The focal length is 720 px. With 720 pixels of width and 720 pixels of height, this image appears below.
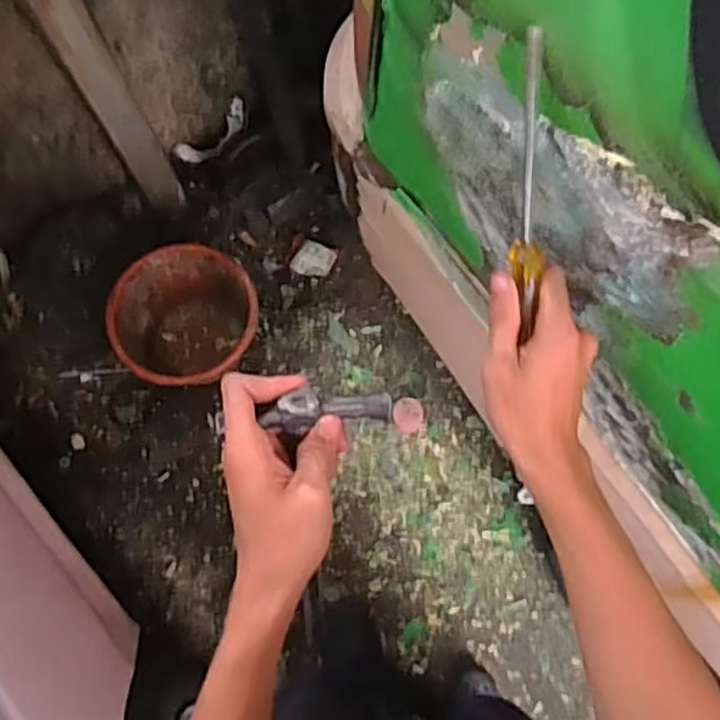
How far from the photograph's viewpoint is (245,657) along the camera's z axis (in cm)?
40.7

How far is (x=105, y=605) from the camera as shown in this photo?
3.323 feet

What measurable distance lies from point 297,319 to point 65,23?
28.19 inches

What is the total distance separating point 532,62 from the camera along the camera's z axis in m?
0.397

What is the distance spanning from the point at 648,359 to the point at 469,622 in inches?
39.87

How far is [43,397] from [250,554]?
4.083 feet

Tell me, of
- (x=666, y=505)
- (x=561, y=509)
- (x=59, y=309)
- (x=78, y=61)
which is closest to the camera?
(x=561, y=509)

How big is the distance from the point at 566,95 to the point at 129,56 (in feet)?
3.680

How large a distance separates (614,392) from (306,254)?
108.8 cm

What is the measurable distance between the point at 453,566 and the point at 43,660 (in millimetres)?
824

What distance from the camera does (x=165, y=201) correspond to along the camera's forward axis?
150.7 centimetres

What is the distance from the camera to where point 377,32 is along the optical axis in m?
0.565

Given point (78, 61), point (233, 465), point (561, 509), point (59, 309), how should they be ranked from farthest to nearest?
point (59, 309)
point (78, 61)
point (561, 509)
point (233, 465)

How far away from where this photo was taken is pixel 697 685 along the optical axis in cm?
41.9

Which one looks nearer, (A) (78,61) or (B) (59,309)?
(A) (78,61)

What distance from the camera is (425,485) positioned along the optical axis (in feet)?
4.770

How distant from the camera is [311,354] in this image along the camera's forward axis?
153.6cm

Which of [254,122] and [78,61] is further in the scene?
[254,122]

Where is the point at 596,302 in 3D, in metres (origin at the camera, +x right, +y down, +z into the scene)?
(0.169, -0.042, 0.518)

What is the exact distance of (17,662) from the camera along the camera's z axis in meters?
0.735

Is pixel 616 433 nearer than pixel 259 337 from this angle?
Yes

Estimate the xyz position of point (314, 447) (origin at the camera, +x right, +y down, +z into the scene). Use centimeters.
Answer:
(-2.7, 5.2, 42.9)

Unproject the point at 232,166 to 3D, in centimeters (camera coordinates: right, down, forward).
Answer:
(-28.3, -42.9, 160.2)
